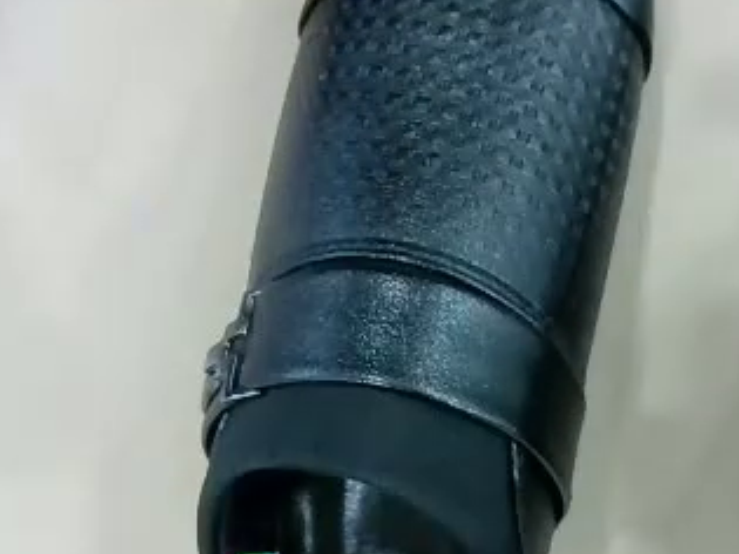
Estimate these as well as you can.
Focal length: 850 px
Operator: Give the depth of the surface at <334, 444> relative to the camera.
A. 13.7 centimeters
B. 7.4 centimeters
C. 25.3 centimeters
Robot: A
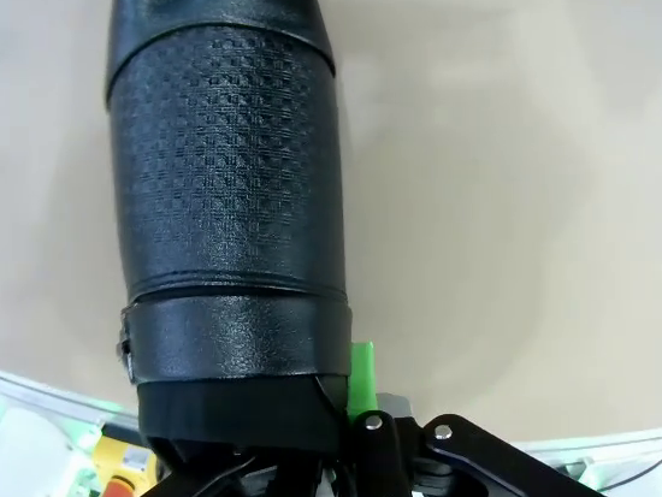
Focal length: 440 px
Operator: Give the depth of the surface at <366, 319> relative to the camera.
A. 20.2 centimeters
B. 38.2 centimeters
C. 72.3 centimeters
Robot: A
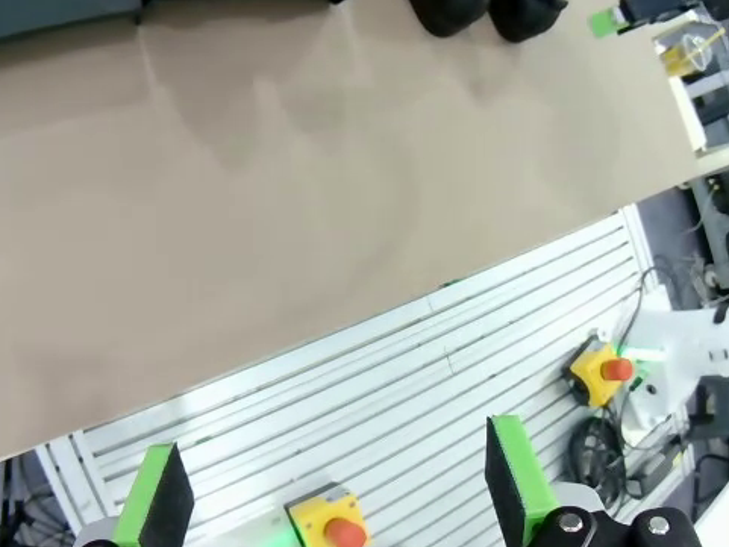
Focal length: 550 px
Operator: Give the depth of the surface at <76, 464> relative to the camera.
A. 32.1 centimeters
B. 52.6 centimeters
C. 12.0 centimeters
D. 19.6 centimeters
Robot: B
